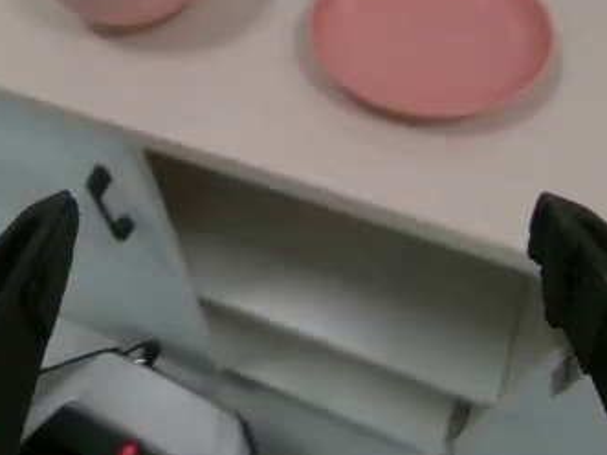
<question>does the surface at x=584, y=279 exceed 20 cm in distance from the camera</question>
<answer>no</answer>
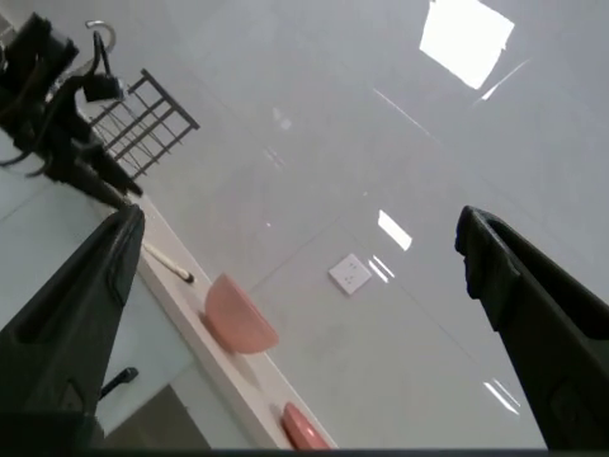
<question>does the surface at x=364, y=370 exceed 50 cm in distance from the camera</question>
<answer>yes</answer>
